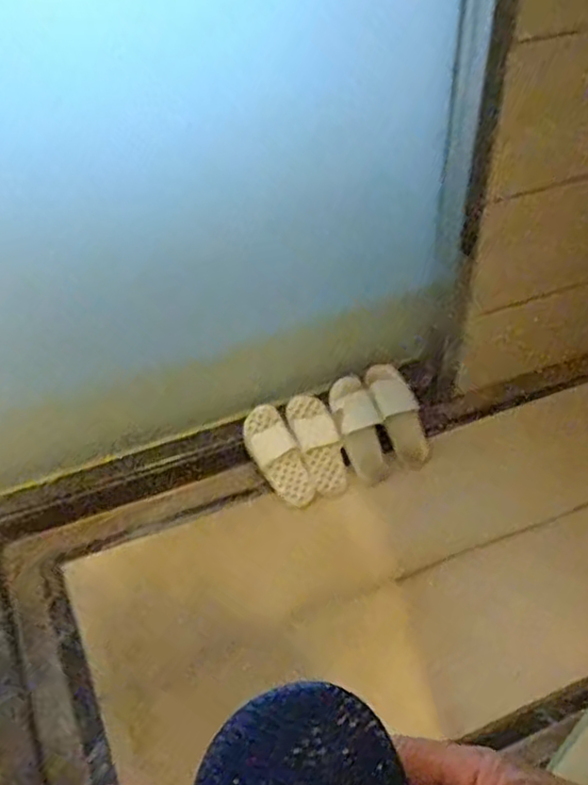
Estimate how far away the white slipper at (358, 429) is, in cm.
177.7
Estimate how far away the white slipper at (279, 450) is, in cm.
174.7
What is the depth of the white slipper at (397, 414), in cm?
181.4
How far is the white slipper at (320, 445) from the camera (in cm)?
177.0
